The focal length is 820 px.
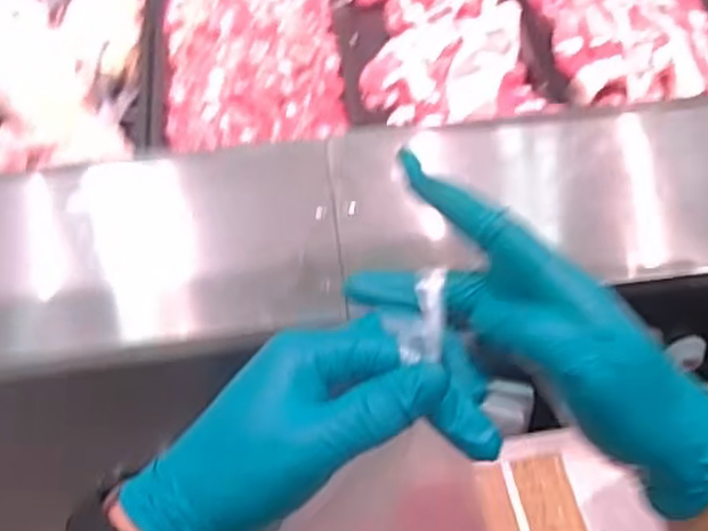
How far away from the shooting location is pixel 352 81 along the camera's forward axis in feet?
4.130

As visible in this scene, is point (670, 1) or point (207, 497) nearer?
point (207, 497)

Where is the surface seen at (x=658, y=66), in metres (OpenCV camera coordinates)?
(0.459, -0.296, 1.230)

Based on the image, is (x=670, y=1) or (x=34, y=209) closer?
(x=34, y=209)

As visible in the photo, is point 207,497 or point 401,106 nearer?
point 207,497

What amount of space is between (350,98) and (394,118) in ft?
0.241

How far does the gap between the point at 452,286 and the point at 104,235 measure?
2.132 ft

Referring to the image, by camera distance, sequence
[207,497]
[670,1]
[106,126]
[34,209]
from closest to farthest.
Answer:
[207,497] → [34,209] → [106,126] → [670,1]

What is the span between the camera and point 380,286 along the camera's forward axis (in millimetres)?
370

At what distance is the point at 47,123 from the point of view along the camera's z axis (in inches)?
46.34

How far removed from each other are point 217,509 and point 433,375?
0.100 metres

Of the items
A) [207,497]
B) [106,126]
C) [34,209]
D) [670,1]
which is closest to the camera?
[207,497]

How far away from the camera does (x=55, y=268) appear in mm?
904

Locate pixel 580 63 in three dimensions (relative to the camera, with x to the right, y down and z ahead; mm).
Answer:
(341, -299, 1229)

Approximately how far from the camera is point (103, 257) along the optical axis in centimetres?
92.6

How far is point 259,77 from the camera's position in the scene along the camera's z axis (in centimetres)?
128.1

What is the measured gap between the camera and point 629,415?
322mm

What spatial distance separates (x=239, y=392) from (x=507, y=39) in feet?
3.695

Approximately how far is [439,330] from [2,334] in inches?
21.77

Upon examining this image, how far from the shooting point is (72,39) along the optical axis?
1297mm

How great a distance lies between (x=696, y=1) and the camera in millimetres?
1326

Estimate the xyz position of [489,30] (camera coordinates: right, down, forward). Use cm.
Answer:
(22.1, -37.7, 134.4)

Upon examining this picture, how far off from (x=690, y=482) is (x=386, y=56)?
41.16 inches
